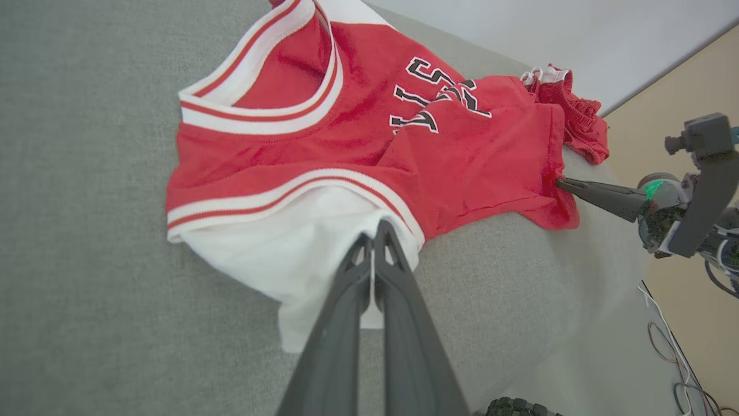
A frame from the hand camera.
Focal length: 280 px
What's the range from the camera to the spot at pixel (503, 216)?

approximately 26.5 centimetres

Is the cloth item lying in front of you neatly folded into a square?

No, it's spread out unevenly

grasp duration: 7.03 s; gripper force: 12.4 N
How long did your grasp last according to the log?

7.03 s

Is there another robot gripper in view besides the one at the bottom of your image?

Yes, on the right

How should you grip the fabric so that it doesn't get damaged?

Gently, without yanking it

